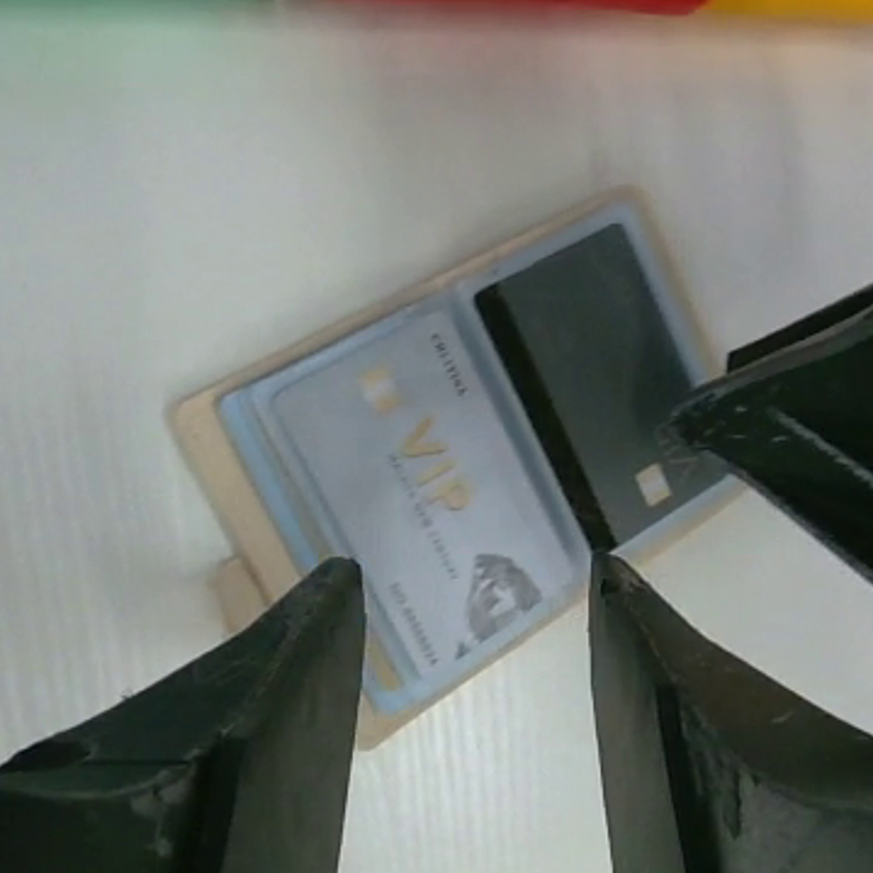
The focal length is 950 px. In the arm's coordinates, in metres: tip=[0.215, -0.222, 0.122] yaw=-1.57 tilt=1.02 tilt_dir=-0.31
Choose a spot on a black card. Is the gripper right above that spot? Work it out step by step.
Black card: at (582, 373)
Going straight down, the gripper lands at: (290, 562)
Error right in the picture ≈ 0.083 m
Error up in the picture ≈ 0.054 m
Picture right, in the arm's axes = (cos(yaw), sin(yaw)) = (cos(-1.57), sin(-1.57)) = (0.001, -1.000)
Picture up, in the arm's axes = (-sin(yaw), cos(yaw)) = (1.000, 0.001)
Move = error right × picture right + error up × picture up = 0.083 × (0.001, -1.000) + 0.054 × (1.000, 0.001) = (0.054, -0.083) m
Goal = tip + move = (0.215, -0.222) + (0.054, -0.083) = (0.269, -0.305) m
Length of the move = √(0.054² + (-0.083)²) = 0.099 m
Lined up (within 0.02 m)? 0.099 ≥ 0.02, so no
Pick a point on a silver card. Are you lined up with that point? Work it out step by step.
Silver card: at (404, 470)
Going straight down, the gripper lands at: (290, 562)
Error right in the picture ≈ 0.031 m
Error up in the picture ≈ 0.025 m
Picture right, in the arm's axes = (cos(yaw), sin(yaw)) = (cos(-1.57), sin(-1.57)) = (0.001, -1.000)
Picture up, in the arm's axes = (-sin(yaw), cos(yaw)) = (1.000, 0.001)
Move = error right × picture right + error up × picture up = 0.031 × (0.001, -1.000) + 0.025 × (1.000, 0.001) = (0.025, -0.031) m
Goal = tip + move = (0.215, -0.222) + (0.025, -0.031) = (0.240, -0.253) m
Length of the move = √(0.025² + (-0.031)²) = 0.040 m
Lined up (within 0.02 m)? 0.040 ≥ 0.02, so no
